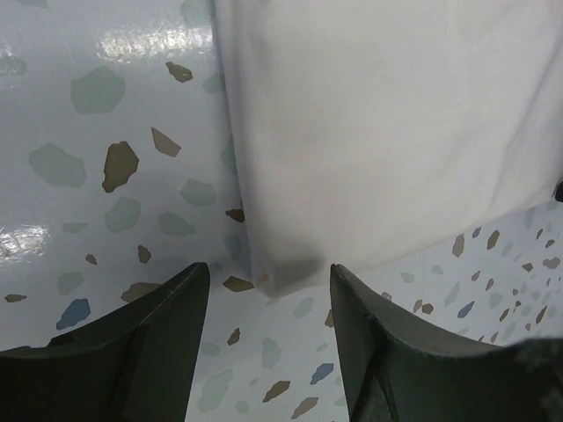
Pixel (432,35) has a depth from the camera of 17.1 cm.
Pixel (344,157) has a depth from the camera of 16.4 cm.
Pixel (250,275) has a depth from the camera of 17.4 cm.
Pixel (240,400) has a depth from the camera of 19.6 cm.
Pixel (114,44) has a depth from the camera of 12.1 cm.
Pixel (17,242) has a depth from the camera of 12.5 cm.
